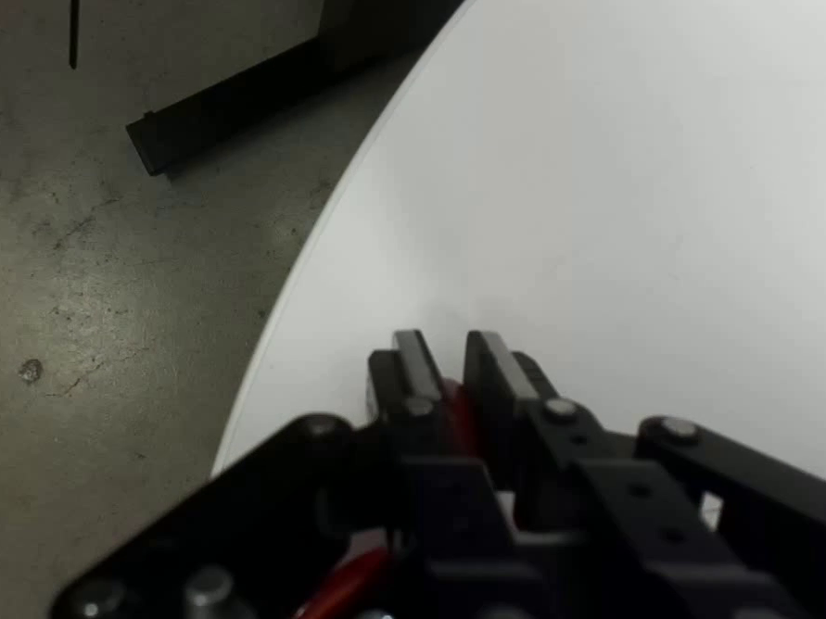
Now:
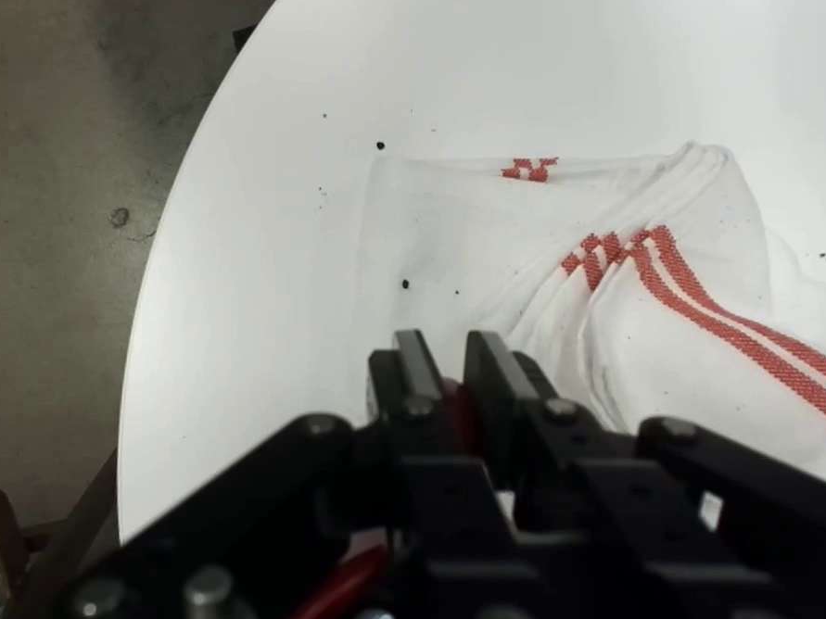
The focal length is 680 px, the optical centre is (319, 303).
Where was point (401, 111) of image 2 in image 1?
hidden
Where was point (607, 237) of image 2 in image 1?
out of view
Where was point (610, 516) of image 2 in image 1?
on the gripper
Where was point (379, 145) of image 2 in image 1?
hidden
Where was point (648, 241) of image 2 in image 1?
out of view
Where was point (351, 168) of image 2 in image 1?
hidden
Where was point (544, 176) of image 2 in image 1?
out of view
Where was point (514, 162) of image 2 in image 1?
hidden
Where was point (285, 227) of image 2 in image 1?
out of view
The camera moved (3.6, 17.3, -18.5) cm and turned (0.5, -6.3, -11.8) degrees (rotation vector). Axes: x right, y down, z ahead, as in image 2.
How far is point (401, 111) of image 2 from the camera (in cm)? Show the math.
Match in image 1: hidden, so can't triangulate
Depth: about 38.5 cm
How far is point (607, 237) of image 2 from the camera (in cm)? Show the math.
Match in image 1: out of view, so can't triangulate
Depth: about 34.3 cm
